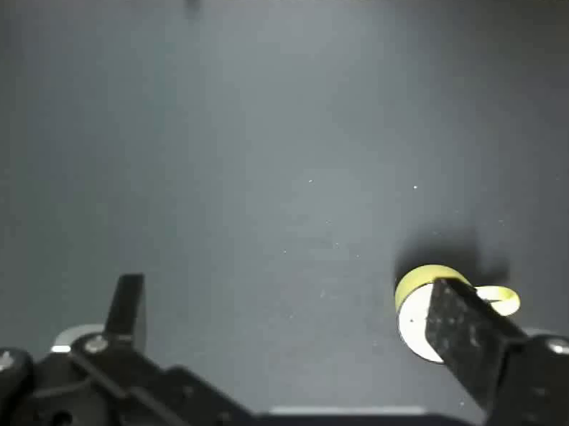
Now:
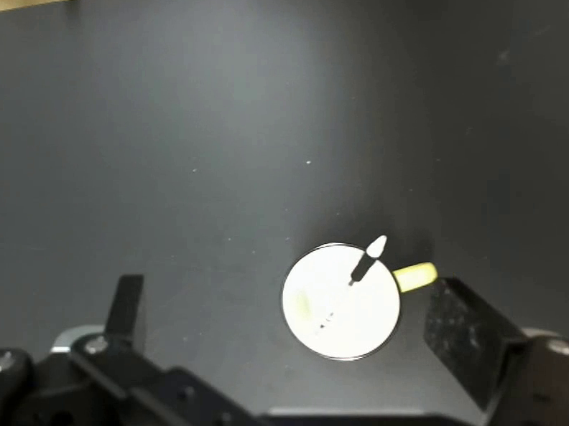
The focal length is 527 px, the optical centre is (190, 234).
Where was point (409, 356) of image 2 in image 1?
hidden
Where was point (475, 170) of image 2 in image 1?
[558, 207]
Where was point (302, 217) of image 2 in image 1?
[404, 229]
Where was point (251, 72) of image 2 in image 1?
[372, 95]
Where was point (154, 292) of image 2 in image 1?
[265, 277]
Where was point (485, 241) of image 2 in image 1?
[554, 264]
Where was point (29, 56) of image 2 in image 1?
[145, 45]
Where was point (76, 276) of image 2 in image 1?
[192, 257]
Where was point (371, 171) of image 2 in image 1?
[470, 197]
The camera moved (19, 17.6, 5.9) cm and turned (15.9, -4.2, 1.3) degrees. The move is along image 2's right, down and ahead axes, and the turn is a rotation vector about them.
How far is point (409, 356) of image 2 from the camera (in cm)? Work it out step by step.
Match in image 1: hidden, so can't triangulate
Depth ~ 49.2 cm
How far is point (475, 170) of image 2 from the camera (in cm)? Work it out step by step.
Match in image 1: (558, 207)
Lens distortion: small
Without the rotation = (558, 207) rotated by (-15.9, 4.2, -1.3) degrees = (629, 348)
Shift in y = 348 - 170 = 178 px
Pixels from centre = 348 - 234 = 114 px
Depth = (focal length * move down - pixels from centre * move ahead) / shift = (527 * 17.6 - 114 * 5.9) / 178 = (9275.2 - 672.6) / 178 = 8602.6 / 178 = 48.3 cm
